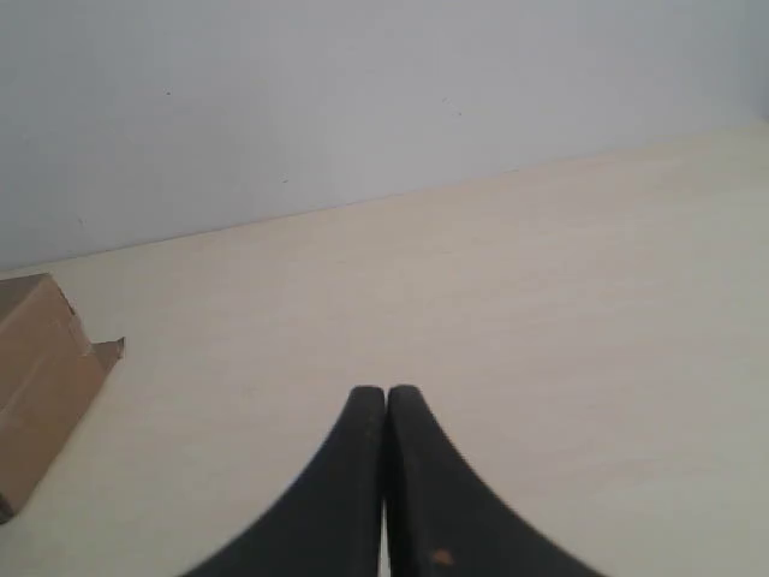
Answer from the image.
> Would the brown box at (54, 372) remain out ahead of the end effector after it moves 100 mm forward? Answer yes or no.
Yes
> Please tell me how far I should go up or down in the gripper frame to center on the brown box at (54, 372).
Move 145 mm down.
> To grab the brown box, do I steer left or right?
Pretty sure it's left.
